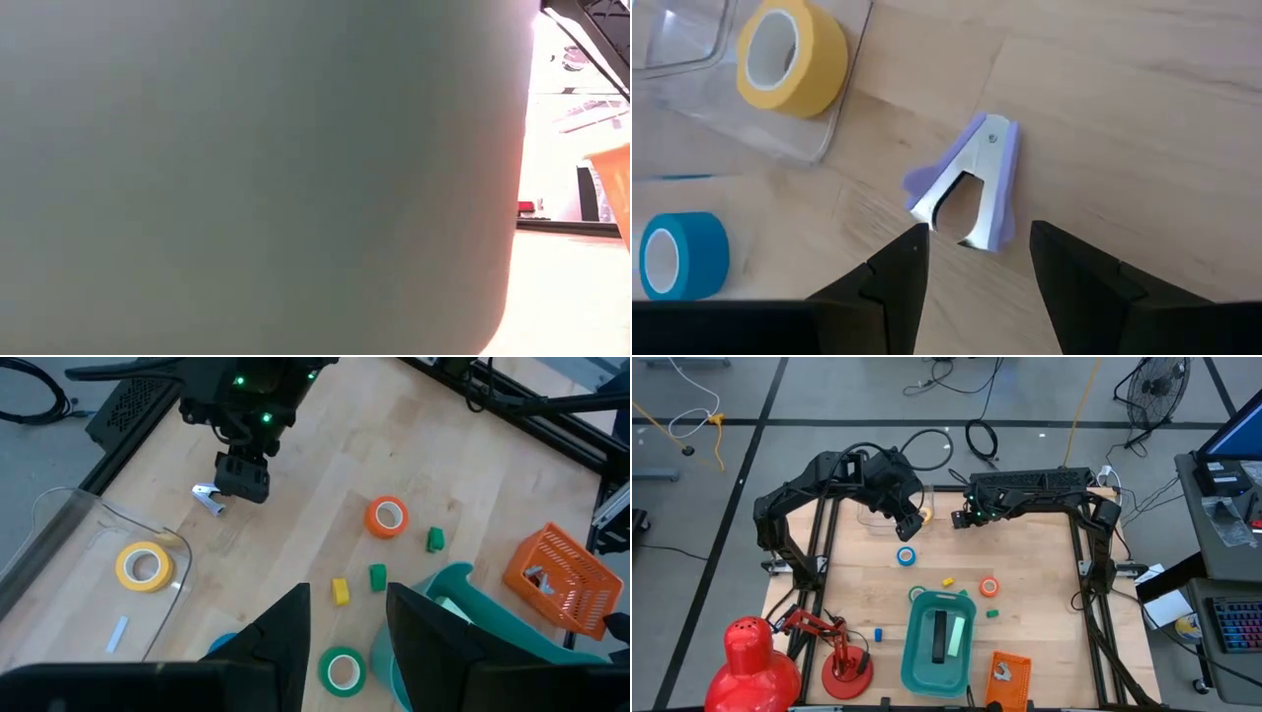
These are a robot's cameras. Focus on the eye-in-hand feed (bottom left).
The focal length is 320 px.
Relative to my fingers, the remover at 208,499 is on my left.
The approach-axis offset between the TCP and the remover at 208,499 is 0.34 m.
